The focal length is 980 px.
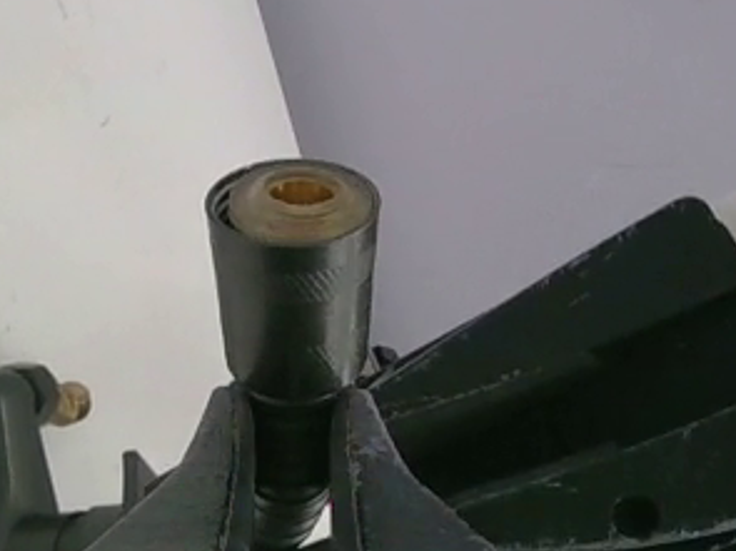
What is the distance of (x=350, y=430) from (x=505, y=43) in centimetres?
73.9

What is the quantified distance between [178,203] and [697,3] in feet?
1.43

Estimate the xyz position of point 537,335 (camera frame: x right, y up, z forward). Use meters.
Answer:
(0.033, -0.012, 0.192)

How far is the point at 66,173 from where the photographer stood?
1.706 ft

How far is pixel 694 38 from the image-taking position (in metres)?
0.78

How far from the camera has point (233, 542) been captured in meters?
0.09

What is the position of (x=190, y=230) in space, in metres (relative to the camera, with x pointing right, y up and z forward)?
(-0.116, 0.029, 0.636)

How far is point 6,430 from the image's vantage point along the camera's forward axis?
0.40m

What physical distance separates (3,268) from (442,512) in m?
0.41

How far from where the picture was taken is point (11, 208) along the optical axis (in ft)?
1.55

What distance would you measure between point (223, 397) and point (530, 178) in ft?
2.40

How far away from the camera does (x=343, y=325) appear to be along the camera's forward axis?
0.13m

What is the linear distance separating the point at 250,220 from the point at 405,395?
0.239ft

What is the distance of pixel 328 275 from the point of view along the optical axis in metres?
0.12

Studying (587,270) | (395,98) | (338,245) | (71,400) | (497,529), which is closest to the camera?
(338,245)

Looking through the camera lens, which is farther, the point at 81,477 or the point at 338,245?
the point at 81,477

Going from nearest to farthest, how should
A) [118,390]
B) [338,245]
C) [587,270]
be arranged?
[338,245] → [587,270] → [118,390]

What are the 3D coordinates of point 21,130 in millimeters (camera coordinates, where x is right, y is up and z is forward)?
(-178, 74, 492)

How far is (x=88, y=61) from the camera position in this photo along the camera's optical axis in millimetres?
563

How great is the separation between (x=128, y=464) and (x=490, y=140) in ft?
1.96

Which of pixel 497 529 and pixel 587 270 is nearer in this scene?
pixel 497 529

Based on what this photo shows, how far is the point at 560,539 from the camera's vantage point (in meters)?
0.18

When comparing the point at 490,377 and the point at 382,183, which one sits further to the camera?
the point at 382,183
